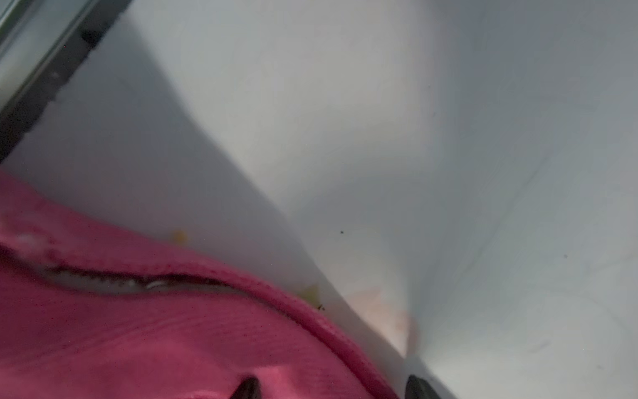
<question>Camera-to-spot at column 436, row 14 range, in millimeters? Format: JSON</question>
<answer>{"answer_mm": 75}</answer>
<question>Give me the range from the camera to the spot at column 378, row 114. Report lengths in millimeters. Format: JSON</question>
<answer>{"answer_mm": 81}</answer>
<question>please estimate depth for the spot at column 485, row 177
Report lengths in millimeters. Format: JSON</question>
<answer>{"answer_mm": 83}</answer>
<question>What's the camera's distance to the spot at column 260, row 159, in millimeters? Format: JSON</question>
<answer>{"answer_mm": 84}</answer>
<question>How far is the spot at column 352, row 223 from the spot at column 485, row 177, in millimeters? Format: JSON</question>
<answer>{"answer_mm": 43}</answer>
<question>Could you work out the distance between the spot at column 260, row 159 and the spot at column 378, row 114, in millimeters? Format: JSON</question>
<answer>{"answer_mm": 36}</answer>
<question>How distant is the spot at column 560, row 351 from the spot at column 22, row 137, in millimeters? Format: JSON</question>
<answer>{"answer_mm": 186}</answer>
<question>Can you tell how far the spot at column 352, row 223 is from the camera, in millimeters? Format: JSON</question>
<answer>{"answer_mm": 87}</answer>
